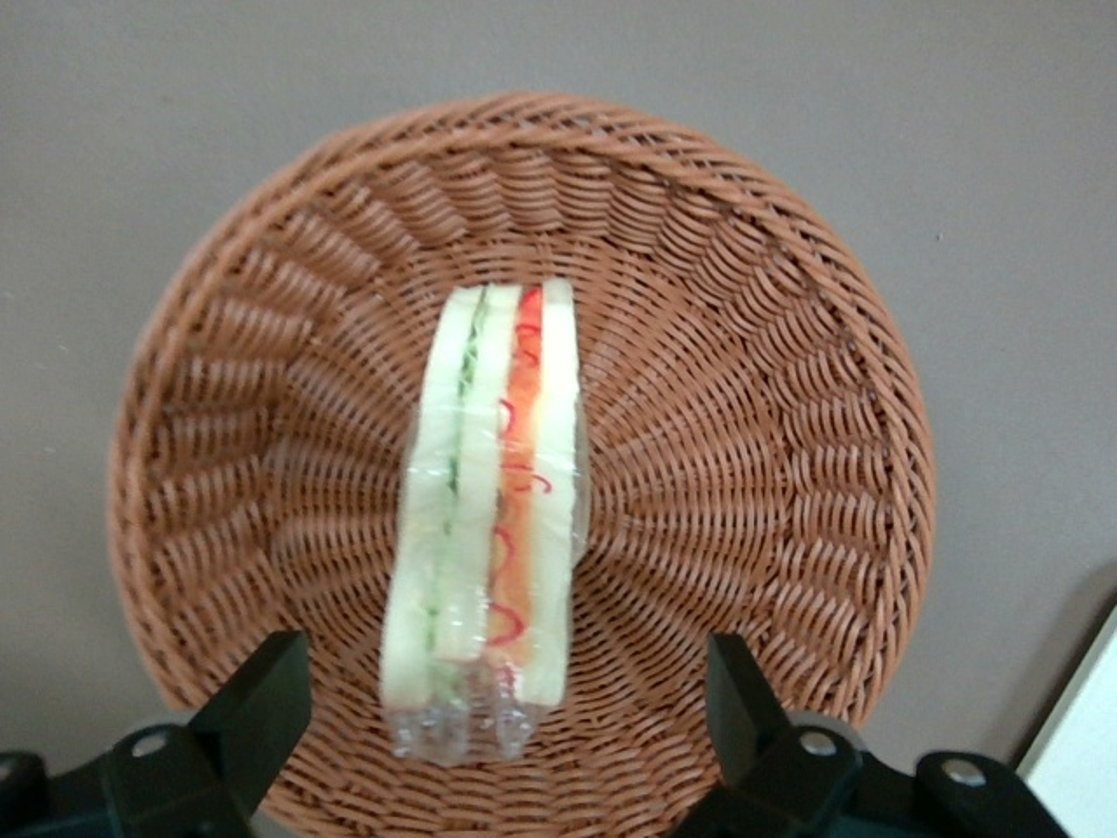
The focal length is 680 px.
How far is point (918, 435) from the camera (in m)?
0.24
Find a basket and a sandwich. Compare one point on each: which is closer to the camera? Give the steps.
Basket: at (768, 439), depth ≈ 28.3 cm
Sandwich: at (491, 526), depth ≈ 18.1 cm
Comparison: 18.1 < 28.3
Answer: sandwich
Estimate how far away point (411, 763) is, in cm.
27.9
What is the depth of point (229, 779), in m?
0.11
